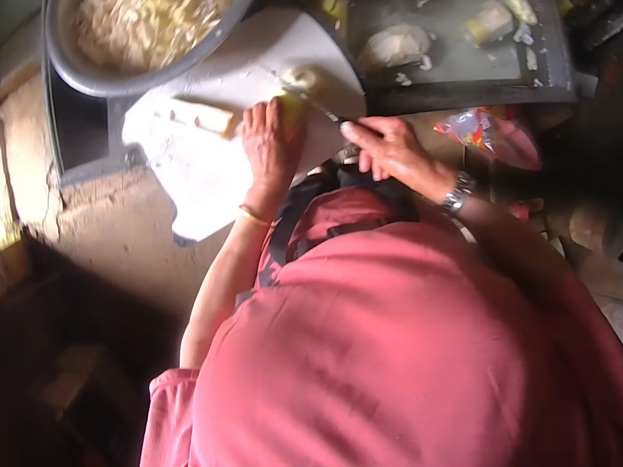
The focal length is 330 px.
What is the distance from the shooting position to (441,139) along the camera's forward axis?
3.892 feet

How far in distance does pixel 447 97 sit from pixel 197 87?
1.401 ft

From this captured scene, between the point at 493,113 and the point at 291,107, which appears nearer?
the point at 291,107

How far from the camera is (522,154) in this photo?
0.882 metres

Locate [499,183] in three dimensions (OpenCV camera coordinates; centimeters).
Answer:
(83.1, -21.2, 125.2)

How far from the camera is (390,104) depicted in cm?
50.9

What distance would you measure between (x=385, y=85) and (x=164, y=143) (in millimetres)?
395

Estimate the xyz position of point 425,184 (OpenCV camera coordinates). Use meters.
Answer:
(0.132, -0.055, 0.356)

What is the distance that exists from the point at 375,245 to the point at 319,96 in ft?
1.019

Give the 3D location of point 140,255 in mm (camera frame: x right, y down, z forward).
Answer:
(-833, 116, 1427)

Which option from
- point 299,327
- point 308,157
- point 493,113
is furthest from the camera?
point 493,113

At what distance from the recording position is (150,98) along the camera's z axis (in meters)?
0.486

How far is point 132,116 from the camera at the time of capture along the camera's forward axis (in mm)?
491

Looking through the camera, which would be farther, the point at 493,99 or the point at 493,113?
the point at 493,113

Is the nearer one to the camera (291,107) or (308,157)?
(291,107)

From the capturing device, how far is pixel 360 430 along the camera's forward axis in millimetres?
142

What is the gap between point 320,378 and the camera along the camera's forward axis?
0.555ft

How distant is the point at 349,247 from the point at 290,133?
0.236 metres

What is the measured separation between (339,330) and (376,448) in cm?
7.7

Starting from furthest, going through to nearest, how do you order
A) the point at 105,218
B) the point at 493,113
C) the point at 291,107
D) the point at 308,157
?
the point at 105,218 > the point at 493,113 > the point at 308,157 > the point at 291,107

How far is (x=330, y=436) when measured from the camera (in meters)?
0.143

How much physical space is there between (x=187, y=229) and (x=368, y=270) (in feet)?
1.258

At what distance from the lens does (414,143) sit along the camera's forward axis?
36.6 cm
